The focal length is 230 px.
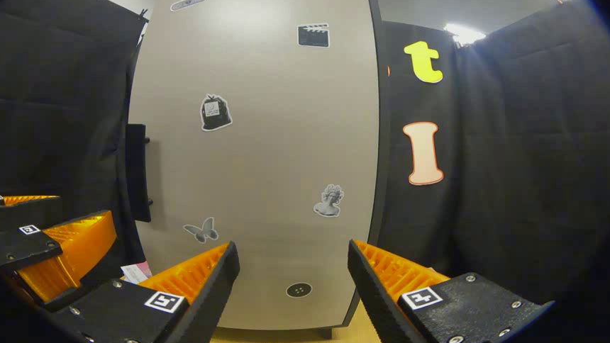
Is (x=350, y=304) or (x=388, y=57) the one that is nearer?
(x=350, y=304)

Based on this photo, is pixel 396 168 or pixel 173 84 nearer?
pixel 173 84

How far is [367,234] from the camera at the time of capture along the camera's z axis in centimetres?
31.9

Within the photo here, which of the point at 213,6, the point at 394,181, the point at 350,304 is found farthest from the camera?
the point at 394,181

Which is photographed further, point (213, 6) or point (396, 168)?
point (396, 168)

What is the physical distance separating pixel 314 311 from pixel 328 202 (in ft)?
0.809

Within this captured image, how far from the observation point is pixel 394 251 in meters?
0.846

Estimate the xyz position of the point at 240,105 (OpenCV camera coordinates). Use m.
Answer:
(-0.082, -0.094, 0.267)

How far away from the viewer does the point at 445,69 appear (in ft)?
2.915

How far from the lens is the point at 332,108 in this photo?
0.284m

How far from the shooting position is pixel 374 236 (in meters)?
0.322

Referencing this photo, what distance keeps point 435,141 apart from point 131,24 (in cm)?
145.4

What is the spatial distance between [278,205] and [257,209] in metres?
0.028

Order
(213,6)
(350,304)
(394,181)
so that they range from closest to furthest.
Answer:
(213,6)
(350,304)
(394,181)

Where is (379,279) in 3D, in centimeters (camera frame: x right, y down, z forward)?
(4.0, 6.6, 10.4)

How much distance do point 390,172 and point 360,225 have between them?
0.604m

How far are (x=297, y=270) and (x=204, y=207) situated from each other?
0.171 m

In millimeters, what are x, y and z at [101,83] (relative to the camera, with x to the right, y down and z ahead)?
(-716, -322, 494)

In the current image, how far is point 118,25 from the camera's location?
0.482 meters

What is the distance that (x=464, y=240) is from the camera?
78.6cm

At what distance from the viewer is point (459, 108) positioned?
87.2 centimetres

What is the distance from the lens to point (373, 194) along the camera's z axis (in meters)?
0.311

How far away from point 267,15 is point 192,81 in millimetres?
156
